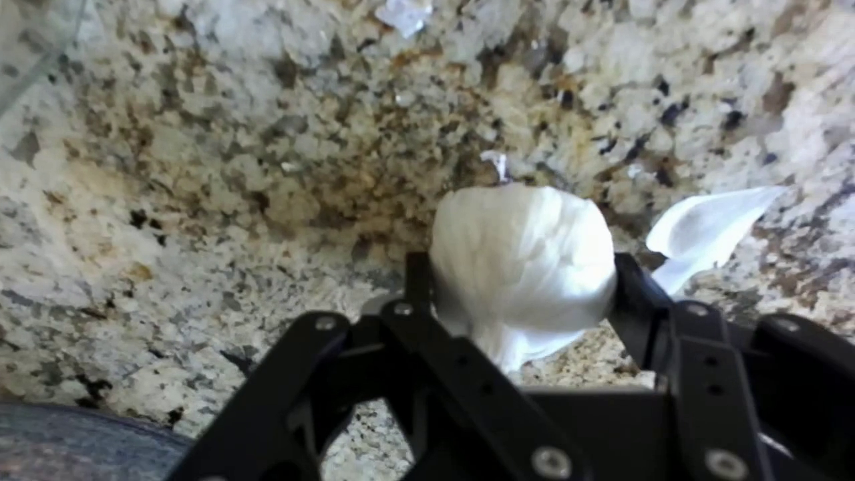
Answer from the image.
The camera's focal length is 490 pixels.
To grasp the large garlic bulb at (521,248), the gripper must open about 5.2 cm.
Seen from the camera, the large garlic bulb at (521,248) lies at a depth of 13.3 cm.
